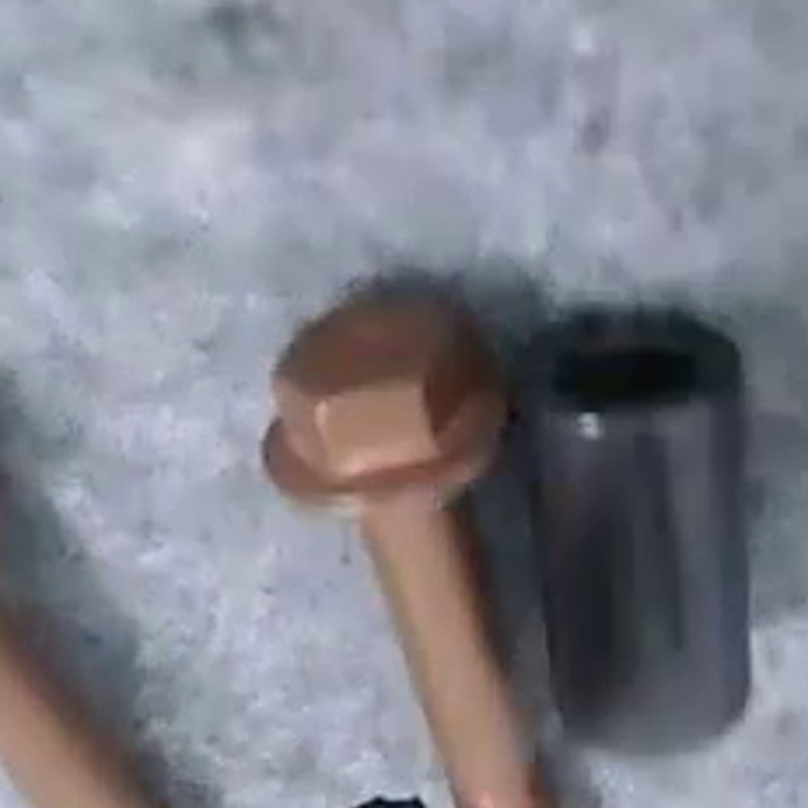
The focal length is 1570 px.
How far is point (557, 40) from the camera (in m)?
0.119
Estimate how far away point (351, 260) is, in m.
0.130
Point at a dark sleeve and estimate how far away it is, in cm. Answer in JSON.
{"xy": [634, 529], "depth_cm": 12.4}
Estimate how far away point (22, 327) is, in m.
0.136
